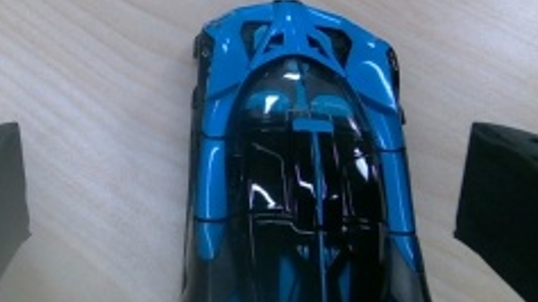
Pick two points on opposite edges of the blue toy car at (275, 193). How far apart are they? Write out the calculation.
Real span ≈ 6.3 cm
Endpoints: (189, 193), (409, 193)
Span in pixels = 409 − 189 = 220 px
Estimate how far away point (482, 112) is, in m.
0.18
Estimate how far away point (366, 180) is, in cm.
13.4
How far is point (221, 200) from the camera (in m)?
0.14
